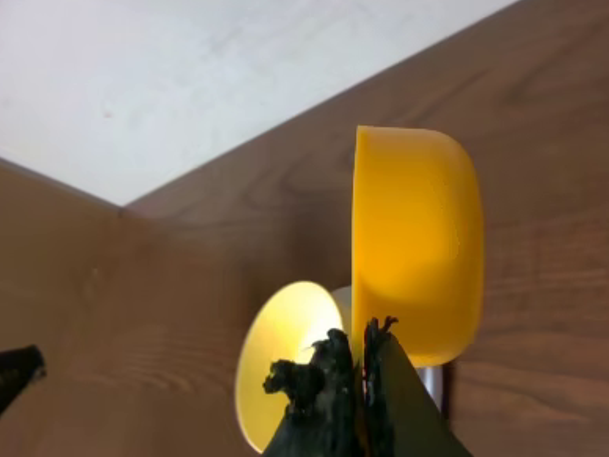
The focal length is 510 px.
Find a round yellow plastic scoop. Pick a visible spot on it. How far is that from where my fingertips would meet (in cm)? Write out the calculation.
Where the fingertips would meet: pixel (342, 383), depth ≈ 9.5 cm
Round yellow plastic scoop: pixel (297, 316), depth ≈ 39.4 cm
Forward = object depth − fingertip depth = 39.4 − 9.5 = 29.9 cm
Right of the fingertips ≈ -3.5 cm
Down from the fingertips ≈ 5.8 cm
Straight-line distance = √(forward² + right² + down²) = √(29.9² + (-3.5)² + 5.8²) = 30.7 cm
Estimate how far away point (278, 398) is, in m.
0.395
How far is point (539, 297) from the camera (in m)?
0.332
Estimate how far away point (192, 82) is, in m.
0.646
